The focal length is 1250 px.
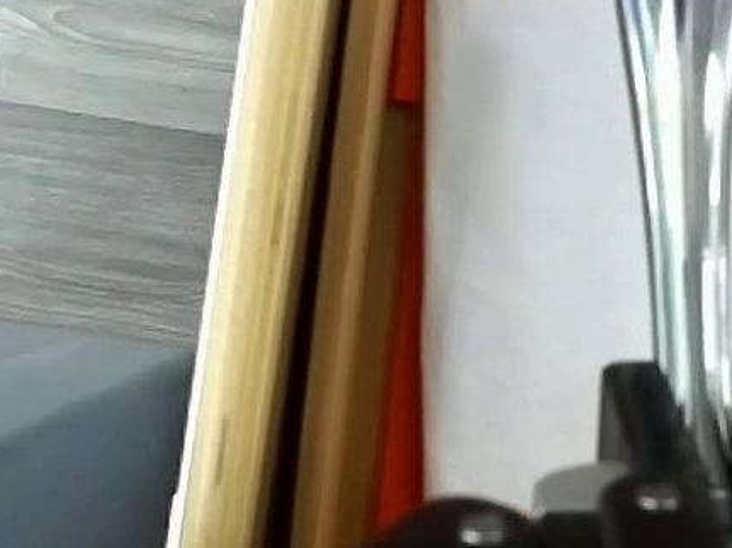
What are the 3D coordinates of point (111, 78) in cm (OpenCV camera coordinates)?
(-20.1, -15.5, 102.8)

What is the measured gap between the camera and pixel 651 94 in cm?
16.4

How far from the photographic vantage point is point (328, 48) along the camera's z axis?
23.8 centimetres

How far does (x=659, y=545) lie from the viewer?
4.56 inches

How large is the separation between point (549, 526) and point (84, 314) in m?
0.945

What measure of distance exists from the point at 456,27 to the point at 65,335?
762mm

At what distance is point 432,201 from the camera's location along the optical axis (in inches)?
11.12

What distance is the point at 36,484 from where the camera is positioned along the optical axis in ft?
1.984

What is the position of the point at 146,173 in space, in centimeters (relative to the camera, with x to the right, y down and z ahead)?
(-17.4, -8.0, 103.0)

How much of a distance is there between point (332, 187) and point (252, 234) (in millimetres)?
24

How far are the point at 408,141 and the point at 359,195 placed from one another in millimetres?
40

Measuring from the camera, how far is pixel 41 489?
61.1 cm

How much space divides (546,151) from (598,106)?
0.016 meters

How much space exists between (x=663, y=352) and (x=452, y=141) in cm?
12.1

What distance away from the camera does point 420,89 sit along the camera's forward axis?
286 millimetres

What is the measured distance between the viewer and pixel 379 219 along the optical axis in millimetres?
280

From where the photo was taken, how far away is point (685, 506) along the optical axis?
0.123m

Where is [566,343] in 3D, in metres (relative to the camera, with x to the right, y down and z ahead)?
(0.047, 0.016, 0.286)
